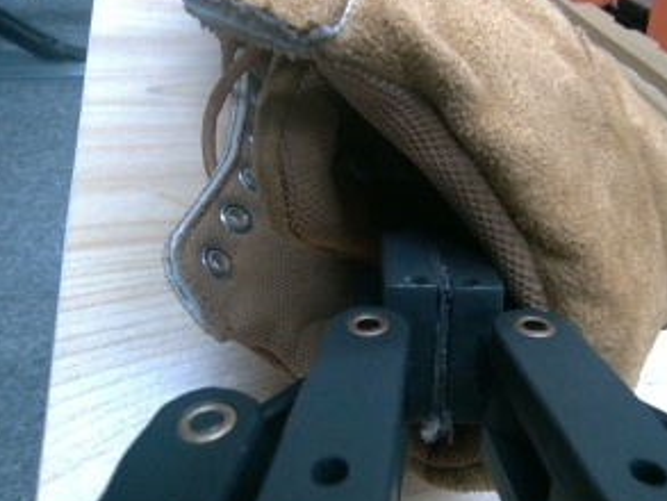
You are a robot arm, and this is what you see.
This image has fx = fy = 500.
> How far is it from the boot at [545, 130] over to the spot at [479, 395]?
~47 millimeters.
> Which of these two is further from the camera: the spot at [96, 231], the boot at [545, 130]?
The spot at [96, 231].
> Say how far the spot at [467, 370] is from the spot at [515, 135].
~40 millimeters.
